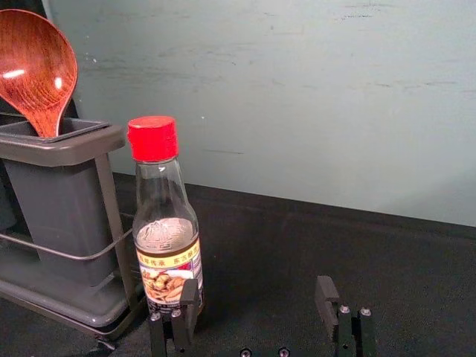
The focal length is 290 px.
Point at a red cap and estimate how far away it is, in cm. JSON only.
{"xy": [152, 134], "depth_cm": 18.2}
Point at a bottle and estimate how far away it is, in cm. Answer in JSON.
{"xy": [166, 224], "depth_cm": 20.1}
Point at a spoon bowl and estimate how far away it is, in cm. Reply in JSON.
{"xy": [39, 66], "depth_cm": 21.7}
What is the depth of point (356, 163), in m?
0.683
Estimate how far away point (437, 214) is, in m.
0.667
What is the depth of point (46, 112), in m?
0.218
